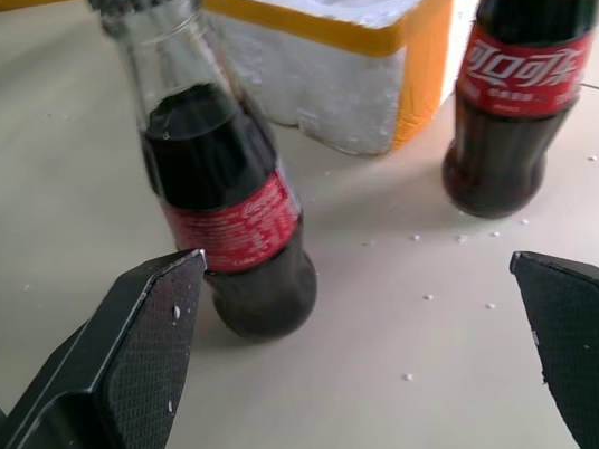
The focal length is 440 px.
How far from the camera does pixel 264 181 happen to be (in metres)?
0.15

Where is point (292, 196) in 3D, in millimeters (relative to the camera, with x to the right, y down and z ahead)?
(-3, -11, 175)

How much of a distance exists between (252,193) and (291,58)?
0.13 metres

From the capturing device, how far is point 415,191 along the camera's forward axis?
267mm

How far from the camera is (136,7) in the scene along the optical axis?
0.363 ft

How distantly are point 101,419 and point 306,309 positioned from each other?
6.85 inches

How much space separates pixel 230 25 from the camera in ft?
0.86

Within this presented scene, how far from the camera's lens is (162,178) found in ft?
0.48

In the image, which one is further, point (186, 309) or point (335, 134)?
point (335, 134)

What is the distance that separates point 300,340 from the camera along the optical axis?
22.4cm

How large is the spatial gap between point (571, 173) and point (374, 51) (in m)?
0.13

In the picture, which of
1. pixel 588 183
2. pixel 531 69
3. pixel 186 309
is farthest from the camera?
pixel 588 183

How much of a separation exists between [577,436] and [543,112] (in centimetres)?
16.6

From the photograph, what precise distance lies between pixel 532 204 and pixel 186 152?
19.8 centimetres

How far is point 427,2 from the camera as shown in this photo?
0.746 ft

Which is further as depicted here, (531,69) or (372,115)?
(372,115)

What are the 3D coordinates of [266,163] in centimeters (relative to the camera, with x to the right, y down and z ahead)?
(-1.1, -2.1, 15.4)

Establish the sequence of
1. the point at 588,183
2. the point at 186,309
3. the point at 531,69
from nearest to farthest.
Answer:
the point at 186,309
the point at 531,69
the point at 588,183

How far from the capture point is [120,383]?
0.197 feet

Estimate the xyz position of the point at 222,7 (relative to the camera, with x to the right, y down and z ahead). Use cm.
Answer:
(-4.3, -12.4, 25.4)

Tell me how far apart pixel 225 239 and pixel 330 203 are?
0.12 m

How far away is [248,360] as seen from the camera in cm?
22.1

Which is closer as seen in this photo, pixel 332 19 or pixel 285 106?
pixel 332 19
